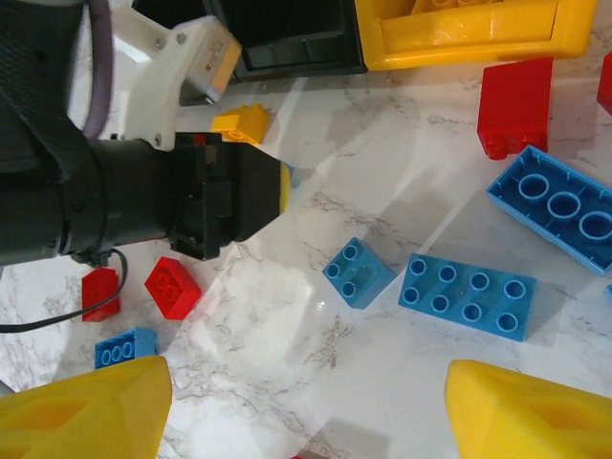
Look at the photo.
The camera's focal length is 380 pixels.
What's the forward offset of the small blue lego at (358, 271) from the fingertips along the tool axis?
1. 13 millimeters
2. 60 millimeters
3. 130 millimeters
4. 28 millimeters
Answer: 3
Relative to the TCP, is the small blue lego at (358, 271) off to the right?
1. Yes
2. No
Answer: 1
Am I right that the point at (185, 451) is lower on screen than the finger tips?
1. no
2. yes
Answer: 2
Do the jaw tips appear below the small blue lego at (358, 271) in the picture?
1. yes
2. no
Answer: 1
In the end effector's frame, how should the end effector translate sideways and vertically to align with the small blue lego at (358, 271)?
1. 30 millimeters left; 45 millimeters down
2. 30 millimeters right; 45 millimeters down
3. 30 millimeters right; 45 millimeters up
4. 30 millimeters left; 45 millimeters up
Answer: 2
